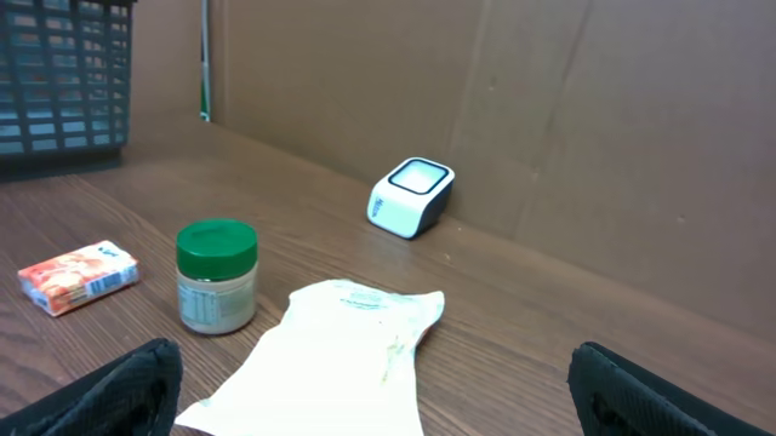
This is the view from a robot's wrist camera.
Q: How far to the left or right of where the gripper is pointing is the orange Kleenex tissue pack at (87, 273) in centimetres? Positive means left.
A: 27.4
Q: whats the distance to the green lid at (216, 241) from the gripper fingers
I need it in centimetres.
A: 27.3
Q: Find the gripper displacement, left-right and up-down in the camera view, that aligns it with the white pouch at (321, 382). I need it in centimetres. Positive means left and down.
A: 4.7, 16.0
